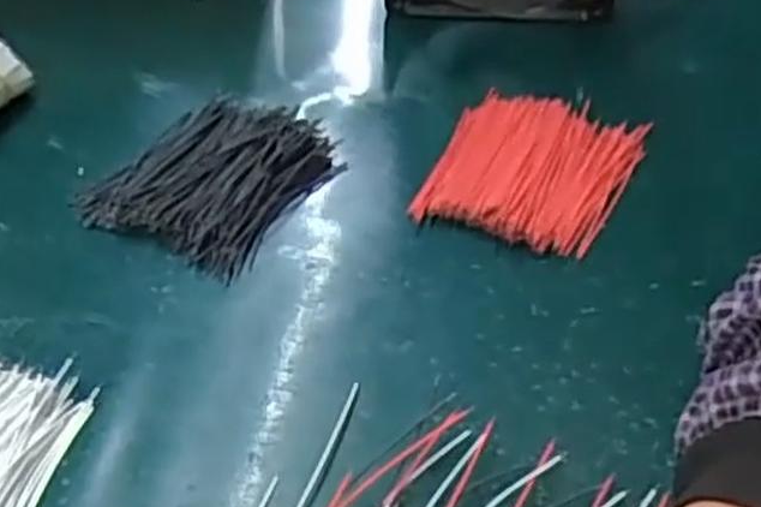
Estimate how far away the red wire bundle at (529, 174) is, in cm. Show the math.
Edges: (444, 149), (622, 194)
Actual size ≈ 8.2 cm
Size in the image = √((622 - 444)² + (194 - 149)²) = 184 px
Focal length ≈ 960 px
Distance = focal length × actual size / size in the image = 960 × 8.2 / 184 = 42.8 cm
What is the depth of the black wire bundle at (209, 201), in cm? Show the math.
Edges: (79, 212), (341, 165)
Actual size ≈ 11.9 cm
Size in the image = √((341 - 79)² + (212 - 165)²) = 266 px
Distance = focal length × actual size / size in the image = 960 × 11.9 / 266 = 42.9 cm
